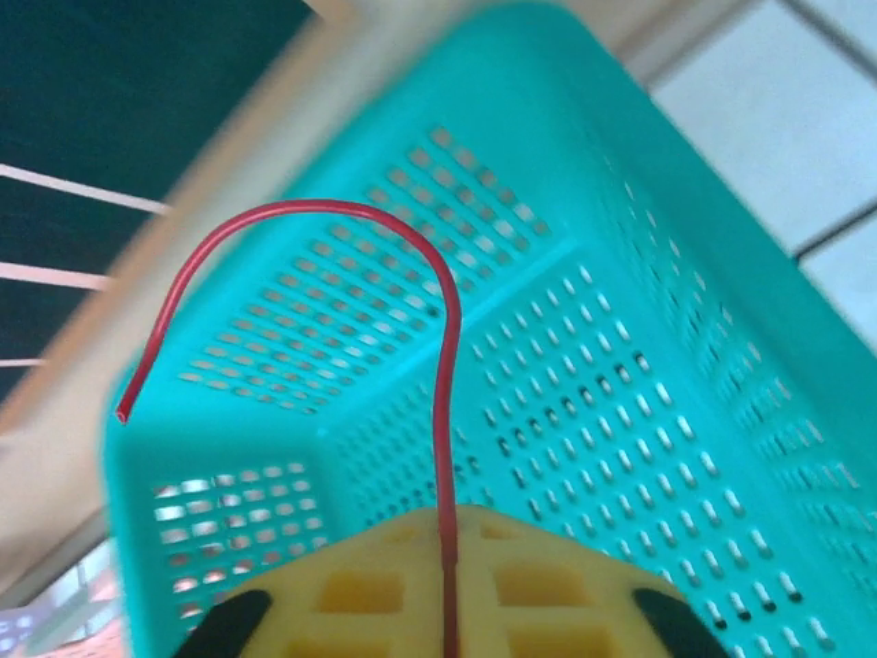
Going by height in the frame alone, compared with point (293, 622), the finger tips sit higher.
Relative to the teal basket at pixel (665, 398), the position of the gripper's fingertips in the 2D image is lower.
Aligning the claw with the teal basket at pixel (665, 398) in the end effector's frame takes 0.087 m to the right and 0.045 m down.
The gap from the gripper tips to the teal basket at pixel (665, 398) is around 0.148 m.
